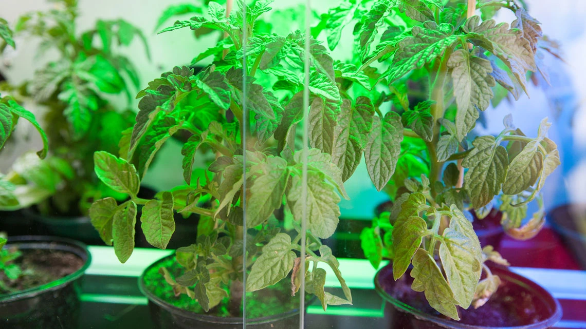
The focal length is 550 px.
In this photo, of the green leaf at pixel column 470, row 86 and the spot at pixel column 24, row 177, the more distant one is the spot at pixel column 24, row 177.
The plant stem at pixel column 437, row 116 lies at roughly 452 millimetres from the camera.
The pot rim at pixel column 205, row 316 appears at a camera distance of 429 millimetres.
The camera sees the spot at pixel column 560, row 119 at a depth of 514 millimetres.
